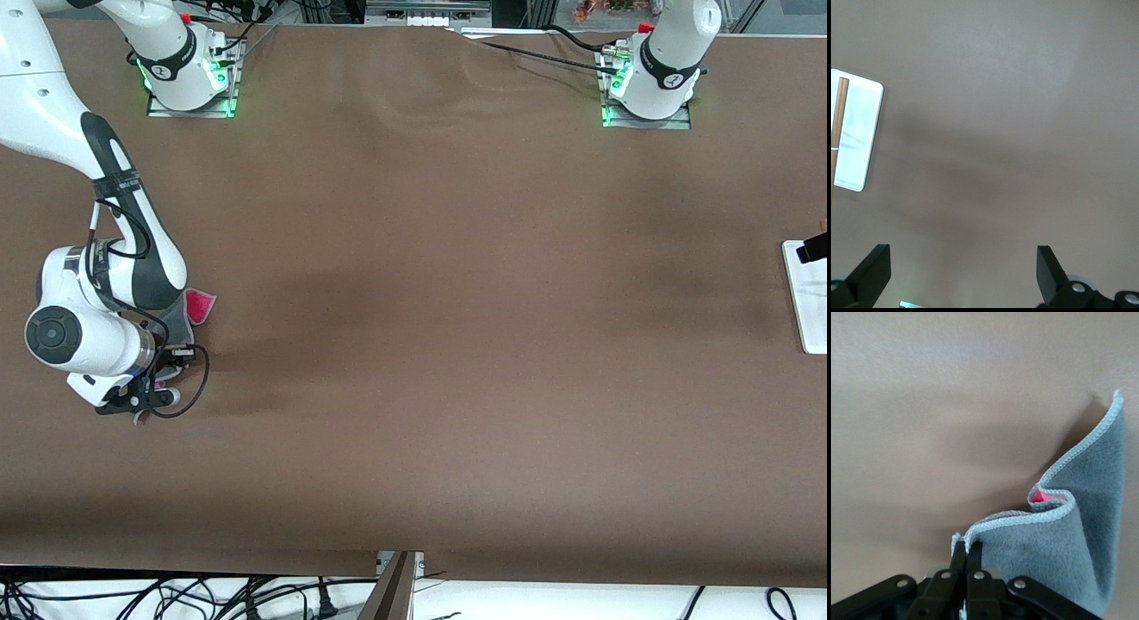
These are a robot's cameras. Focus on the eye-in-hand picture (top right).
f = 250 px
Query: Check whether the rack at column 857, row 137 lies at a greater depth than pixel column 1049, row 294.
Result: yes
Query: Is it pixel column 858, row 175 or pixel column 1034, row 288 that's closer to the camera?
Result: Pretty sure it's pixel column 858, row 175.
Query: What's the depth of pixel column 1043, row 162 in this frame? [inches]
Result: Somewhere near 20.9 in.
Query: Check whether the distance from the camera to pixel column 861, row 154 is below 8 in.
Result: no
Query: Distance from the rack at column 857, row 137 to pixel column 861, row 154? [inches]
Result: About 1.5 in.
